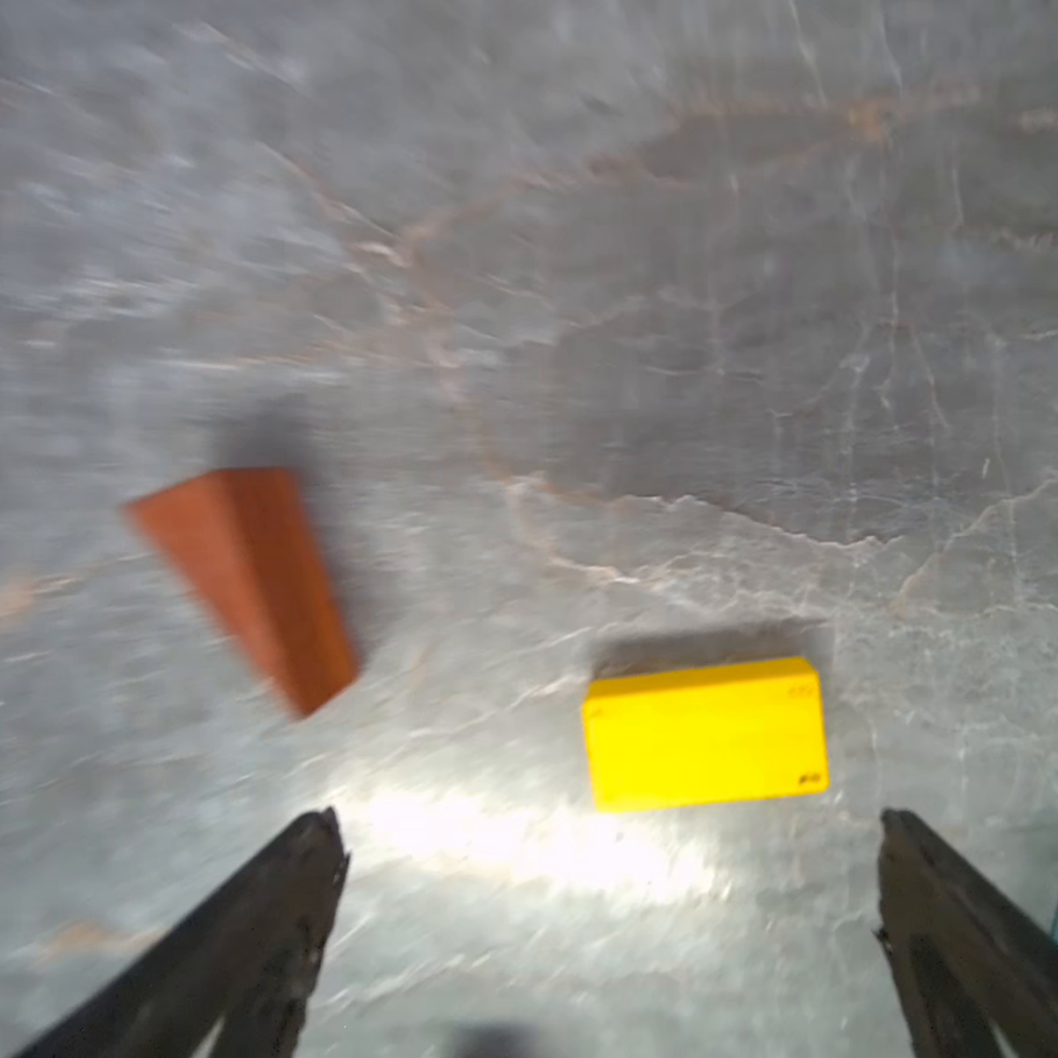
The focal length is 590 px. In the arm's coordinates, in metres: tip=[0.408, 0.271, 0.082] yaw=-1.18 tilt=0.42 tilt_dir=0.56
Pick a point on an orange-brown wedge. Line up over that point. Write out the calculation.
Orange-brown wedge: pixel (253, 578)
Going straight down, the gripper lands at: (614, 722)
Gap right in the picture ~ -0.085 m
Gap up in the picture ~ 0.034 m
Picture right, in the arm's axes = (cos(yaw), sin(yaw)) = (cos(-1.18), sin(-1.18)) = (0.381, -0.925)
Picture up, in the arm's axes = (-sin(yaw), cos(yaw)) = (0.925, 0.381)
Move = gap right * picture right + gap up * picture up = -0.085 * (0.381, -0.925) + 0.034 * (0.925, 0.381) = (-0.001, 0.092) m
Goal = tip + move = (0.408, 0.271) + (-0.001, 0.092) = (0.407, 0.363) m
Distance to move = sqrt((-0.001)**2 + 0.092**2) = 0.092 m
Lined up before moving (within 0.02 m)? 0.092 >= 0.02, so no
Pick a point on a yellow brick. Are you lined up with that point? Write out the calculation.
Yellow brick: pixel (705, 731)
Going straight down, the gripper lands at: (614, 722)
Gap right in the picture ~ 0.023 m
Gap up in the picture ~ -0.002 m
Picture right, in the arm's axes = (cos(yaw), sin(yaw)) = (cos(-1.18), sin(-1.18)) = (0.381, -0.925)
Picture up, in the arm's axes = (-sin(yaw), cos(yaw)) = (0.925, 0.381)
Move = gap right * picture right + gap up * picture up = 0.023 * (0.381, -0.925) + (-0.002) * (0.925, 0.381) = (0.007, -0.022) m
Goal = tip + move = (0.408, 0.271) + (0.007, -0.022) = (0.415, 0.249) m
Distance to move = sqrt(0.007**2 + (-0.022)**2) = 0.023 m
Lined up (within 0.02 m)? 0.023 >= 0.02, so no
